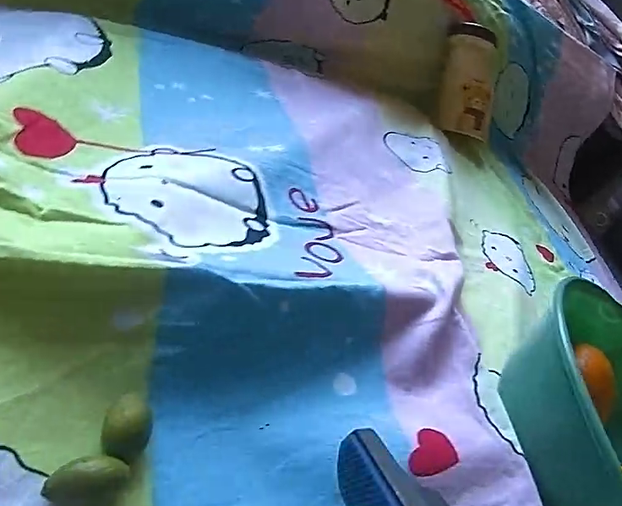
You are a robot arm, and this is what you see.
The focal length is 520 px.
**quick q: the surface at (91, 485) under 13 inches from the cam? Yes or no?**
yes

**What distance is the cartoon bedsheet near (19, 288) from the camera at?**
7 inches

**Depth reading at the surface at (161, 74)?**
15 inches

